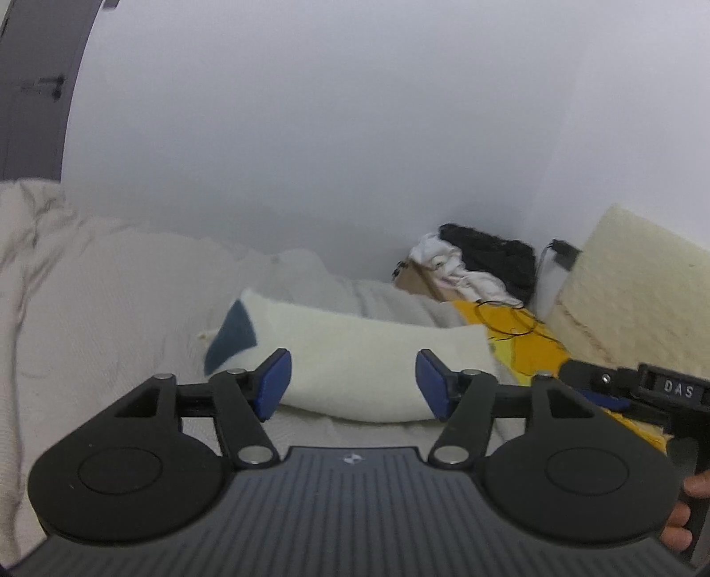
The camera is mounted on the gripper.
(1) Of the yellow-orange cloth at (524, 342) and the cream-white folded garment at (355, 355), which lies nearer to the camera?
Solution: the cream-white folded garment
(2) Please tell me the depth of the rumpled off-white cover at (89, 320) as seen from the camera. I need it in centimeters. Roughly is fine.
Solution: It's 44 centimeters away.
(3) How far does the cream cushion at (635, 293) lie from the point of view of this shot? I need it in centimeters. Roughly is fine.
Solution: It's 72 centimeters away.
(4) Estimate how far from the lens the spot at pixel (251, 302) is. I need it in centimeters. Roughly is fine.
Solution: About 57 centimeters from the camera.
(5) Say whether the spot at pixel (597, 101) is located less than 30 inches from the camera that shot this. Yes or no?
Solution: No
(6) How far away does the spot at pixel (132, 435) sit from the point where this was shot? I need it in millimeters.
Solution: It's roughly 57 millimeters from the lens.
